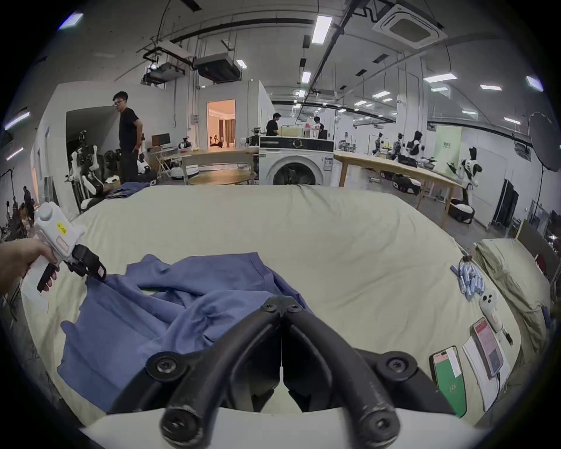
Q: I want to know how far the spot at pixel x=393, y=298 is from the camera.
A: 264 mm
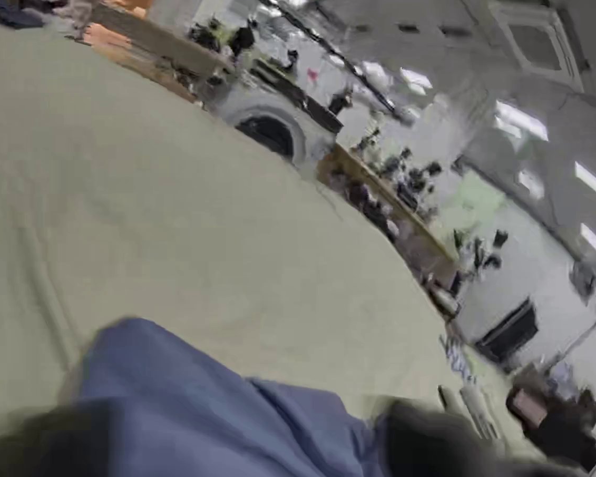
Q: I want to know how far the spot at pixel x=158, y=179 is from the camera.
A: 374 mm
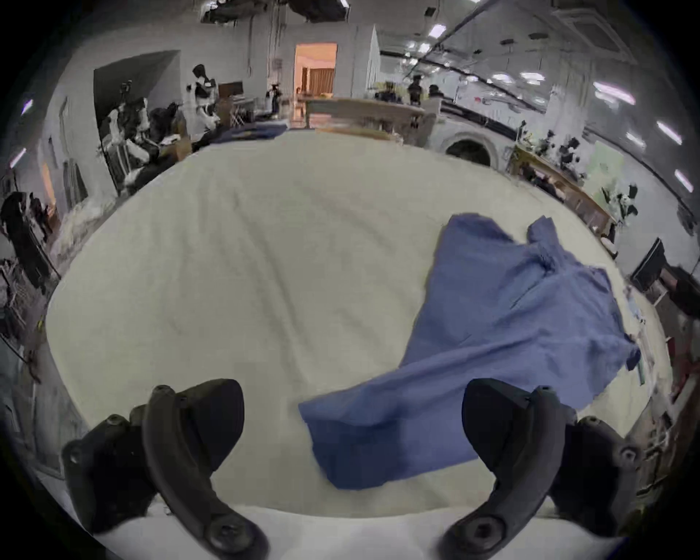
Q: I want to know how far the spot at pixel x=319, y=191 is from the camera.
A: 346 mm
